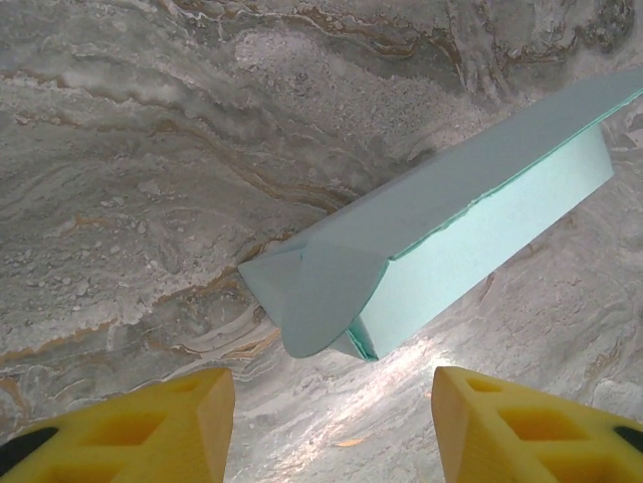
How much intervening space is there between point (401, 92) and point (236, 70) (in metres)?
0.110

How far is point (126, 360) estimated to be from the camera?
186mm

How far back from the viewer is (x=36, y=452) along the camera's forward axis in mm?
58

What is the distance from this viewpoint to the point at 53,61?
19.0cm

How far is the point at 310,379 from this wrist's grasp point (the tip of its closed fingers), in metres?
0.133

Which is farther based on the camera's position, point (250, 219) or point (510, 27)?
point (510, 27)

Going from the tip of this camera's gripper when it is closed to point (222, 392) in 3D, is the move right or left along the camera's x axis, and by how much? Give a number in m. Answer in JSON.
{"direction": "left", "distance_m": 0.024}

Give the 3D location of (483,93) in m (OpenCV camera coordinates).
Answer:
(0.118, -0.112, 0.294)

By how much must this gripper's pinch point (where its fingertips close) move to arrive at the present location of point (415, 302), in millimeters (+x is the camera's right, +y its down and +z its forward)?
(26, -17, 28)

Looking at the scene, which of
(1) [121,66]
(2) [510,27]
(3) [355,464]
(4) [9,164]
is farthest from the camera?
(2) [510,27]

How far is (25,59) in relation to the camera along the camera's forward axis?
7.30 inches

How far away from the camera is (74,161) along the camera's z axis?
0.188 metres

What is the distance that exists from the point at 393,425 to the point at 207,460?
0.601 feet

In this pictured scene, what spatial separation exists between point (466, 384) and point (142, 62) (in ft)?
0.709

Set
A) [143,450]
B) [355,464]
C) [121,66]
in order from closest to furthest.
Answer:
[143,450] → [121,66] → [355,464]

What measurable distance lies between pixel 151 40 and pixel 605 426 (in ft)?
0.797

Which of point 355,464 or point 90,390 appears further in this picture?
point 355,464

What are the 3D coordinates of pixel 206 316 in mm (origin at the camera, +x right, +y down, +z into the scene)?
(-62, 38, 202)

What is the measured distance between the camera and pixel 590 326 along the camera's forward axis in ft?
1.009

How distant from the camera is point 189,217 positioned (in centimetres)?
20.5

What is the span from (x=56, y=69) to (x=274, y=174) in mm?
117

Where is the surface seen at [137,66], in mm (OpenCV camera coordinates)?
(-99, -91, 204)

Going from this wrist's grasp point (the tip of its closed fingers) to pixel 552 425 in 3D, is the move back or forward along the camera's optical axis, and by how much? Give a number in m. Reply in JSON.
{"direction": "back", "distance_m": 0.024}

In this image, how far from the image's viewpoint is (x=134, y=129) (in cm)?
20.0

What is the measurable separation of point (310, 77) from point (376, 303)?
0.569 feet

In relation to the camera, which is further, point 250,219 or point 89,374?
point 250,219

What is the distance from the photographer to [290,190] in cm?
22.8
